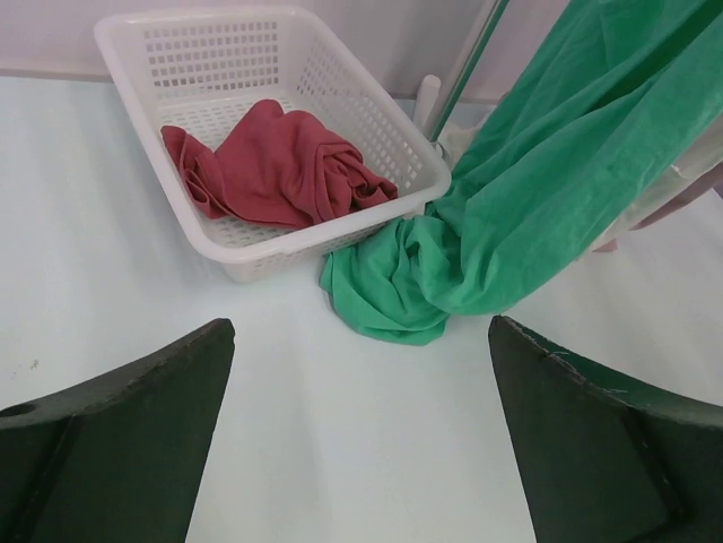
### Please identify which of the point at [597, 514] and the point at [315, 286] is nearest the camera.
The point at [597, 514]

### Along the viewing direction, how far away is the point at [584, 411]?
8.5 cm

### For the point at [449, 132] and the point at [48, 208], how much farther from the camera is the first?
20.3 cm

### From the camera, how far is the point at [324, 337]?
43.7 cm

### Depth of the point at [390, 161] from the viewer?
51.0 cm

